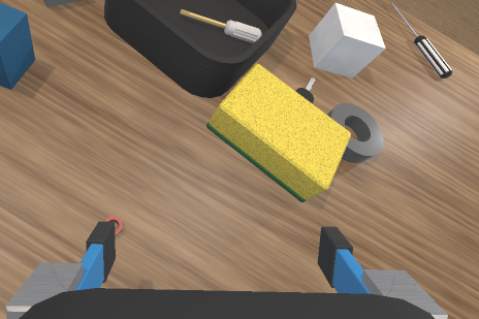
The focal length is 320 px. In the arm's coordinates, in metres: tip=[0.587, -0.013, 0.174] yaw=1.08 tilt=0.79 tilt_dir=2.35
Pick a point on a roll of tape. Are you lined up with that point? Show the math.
Roll of tape: pixel (361, 131)
Spot straight below the gripper: (173, 267)
Offset right in the image: about 0.203 m
Offset up in the image: about 0.148 m
Image right, in the arm's axes = (cos(yaw), sin(yaw)) = (cos(1.08), sin(1.08)) = (0.471, 0.882)
Image up, in the arm's axes = (-sin(yaw), cos(yaw)) = (-0.882, 0.471)
Move = offset right * image right + offset up * image up = 0.203 * (0.471, 0.882) + 0.148 * (-0.882, 0.471) = (-0.035, 0.249) m
New position = tip + move = (0.587, -0.013) + (-0.035, 0.249) = (0.552, 0.236) m
Length of the move = sqrt((-0.035)^2 + 0.249^2) = 0.251 m
Lined up (within 0.02 m)? 0.251 >= 0.02, so no
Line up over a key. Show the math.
Key: pixel (307, 91)
Spot straight below the gripper: (173, 267)
Offset right in the image: about 0.145 m
Offset up in the image: about 0.195 m
Image right, in the arm's axes = (cos(yaw), sin(yaw)) = (cos(1.08), sin(1.08)) = (0.471, 0.882)
Image up, in the arm's axes = (-sin(yaw), cos(yaw)) = (-0.882, 0.471)
Move = offset right * image right + offset up * image up = 0.145 * (0.471, 0.882) + 0.195 * (-0.882, 0.471) = (-0.104, 0.220) m
New position = tip + move = (0.587, -0.013) + (-0.104, 0.220) = (0.483, 0.207) m
Length of the move = sqrt((-0.104)^2 + 0.220^2) = 0.243 m
Lined up before moving (within 0.02 m)? 0.243 >= 0.02, so no
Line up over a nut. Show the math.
Nut: pixel (118, 222)
Spot straight below the gripper: (173, 267)
Offset right in the image: about -0.044 m
Offset up in the image: about 0.027 m
Image right, in the arm's axes = (cos(yaw), sin(yaw)) = (cos(1.08), sin(1.08)) = (0.471, 0.882)
Image up, in the arm's axes = (-sin(yaw), cos(yaw)) = (-0.882, 0.471)
Move = offset right * image right + offset up * image up = -0.044 * (0.471, 0.882) + 0.027 * (-0.882, 0.471) = (-0.045, -0.026) m
New position = tip + move = (0.587, -0.013) + (-0.045, -0.026) = (0.542, -0.039) m
Length of the move = sqrt((-0.045)^2 + (-0.026)^2) = 0.052 m
Lined up before moving (within 0.02 m)? 0.052 >= 0.02, so no
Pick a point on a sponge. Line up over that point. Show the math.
Sponge: pixel (281, 133)
Spot straight below the gripper: (173, 267)
Offset right in the image: about 0.080 m
Offset up in the image: about 0.106 m
Image right, in the arm's axes = (cos(yaw), sin(yaw)) = (cos(1.08), sin(1.08)) = (0.471, 0.882)
Image up, in the arm's axes = (-sin(yaw), cos(yaw)) = (-0.882, 0.471)
Move = offset right * image right + offset up * image up = 0.080 * (0.471, 0.882) + 0.106 * (-0.882, 0.471) = (-0.056, 0.120) m
New position = tip + move = (0.587, -0.013) + (-0.056, 0.120) = (0.531, 0.107) m
Length of the move = sqrt((-0.056)^2 + 0.120^2) = 0.132 m
Lined up before moving (within 0.02 m)? 0.132 >= 0.02, so no
